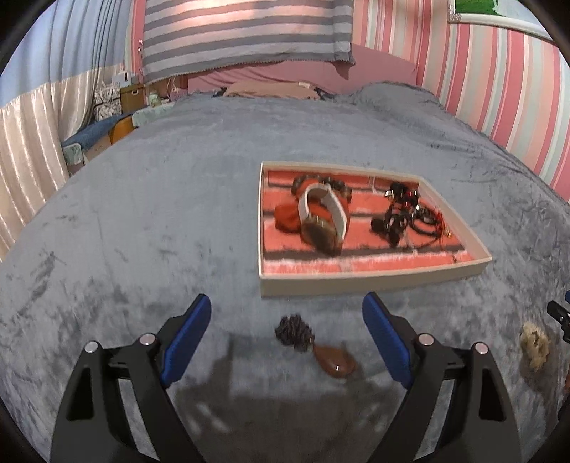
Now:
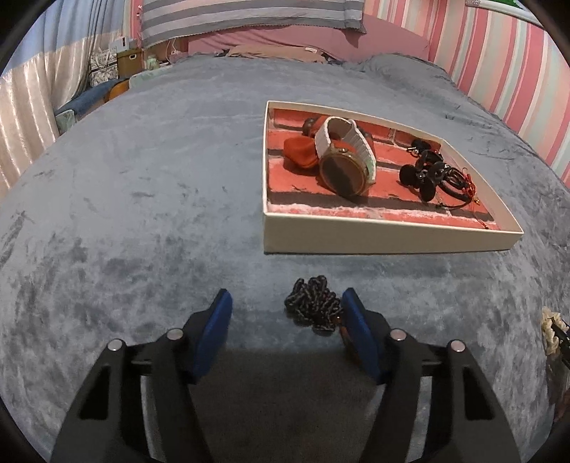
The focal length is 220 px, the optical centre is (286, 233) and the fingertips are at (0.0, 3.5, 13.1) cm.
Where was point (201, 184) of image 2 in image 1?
[212, 243]
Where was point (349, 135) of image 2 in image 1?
[326, 198]
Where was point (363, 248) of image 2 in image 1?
[334, 291]
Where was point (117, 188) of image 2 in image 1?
[144, 243]
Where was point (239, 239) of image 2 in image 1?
[244, 288]
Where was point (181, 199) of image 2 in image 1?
[199, 257]
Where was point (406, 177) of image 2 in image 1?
[376, 228]
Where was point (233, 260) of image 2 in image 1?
[240, 304]
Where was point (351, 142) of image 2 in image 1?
[327, 204]
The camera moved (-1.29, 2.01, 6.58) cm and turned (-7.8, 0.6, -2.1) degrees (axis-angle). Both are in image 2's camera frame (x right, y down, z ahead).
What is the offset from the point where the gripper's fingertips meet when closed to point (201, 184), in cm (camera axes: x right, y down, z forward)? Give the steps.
Same point in image 1: (212, 243)
Lens distortion: too large to triangulate
Depth ≈ 18.4 cm
Right of the camera ≈ -7.6 cm
Down from the camera ≈ -4.4 cm
From the fingertips = (right, down, depth) − fingertips = (-7.6, -4.4, 18.4) − (0.0, 3.5, 13.1) = (-7.6, -7.9, 5.3) cm
Between the fingers? no
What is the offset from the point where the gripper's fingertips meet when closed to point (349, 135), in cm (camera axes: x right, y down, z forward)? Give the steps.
Same point in image 1: (326, 198)
Lens distortion: too large to triangulate
Depth ≈ 20.2 cm
Right of the camera ≈ 6.5 cm
Down from the camera ≈ -10.1 cm
From the fingertips = (right, down, depth) − fingertips = (6.5, -10.1, 20.2) − (0.0, 3.5, 13.1) = (6.5, -13.6, 7.1) cm
Between the fingers? no
